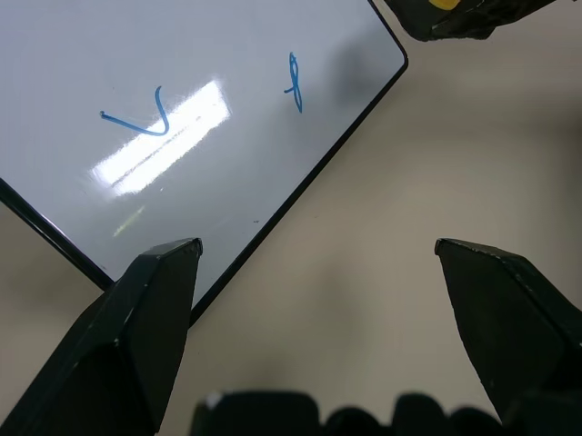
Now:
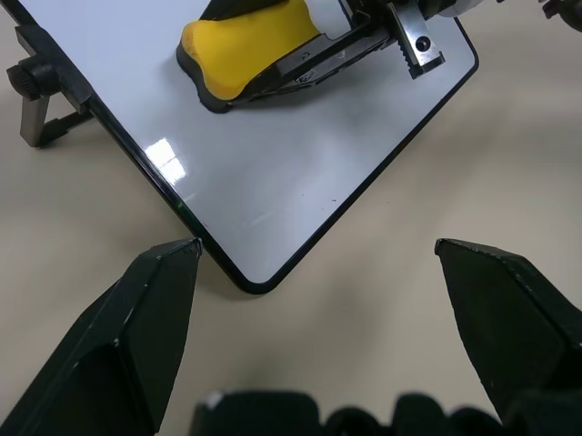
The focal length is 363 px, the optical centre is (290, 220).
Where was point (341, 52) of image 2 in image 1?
moved
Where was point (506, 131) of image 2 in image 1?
[433, 131]
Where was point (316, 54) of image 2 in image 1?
moved
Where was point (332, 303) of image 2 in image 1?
[262, 325]
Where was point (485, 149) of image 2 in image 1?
[413, 150]
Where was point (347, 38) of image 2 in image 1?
moved
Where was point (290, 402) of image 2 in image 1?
on the gripper
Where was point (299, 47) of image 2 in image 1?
moved
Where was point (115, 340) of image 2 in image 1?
on the gripper
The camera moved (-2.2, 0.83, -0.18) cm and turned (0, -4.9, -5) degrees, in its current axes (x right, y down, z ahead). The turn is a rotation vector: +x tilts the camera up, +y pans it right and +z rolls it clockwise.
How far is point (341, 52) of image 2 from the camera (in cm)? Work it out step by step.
Same point in image 1: it moved, so can't triangulate
Depth ≈ 15.6 cm
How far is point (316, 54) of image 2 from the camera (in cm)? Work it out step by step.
Same point in image 1: it moved, so can't triangulate
Depth ≈ 15.3 cm
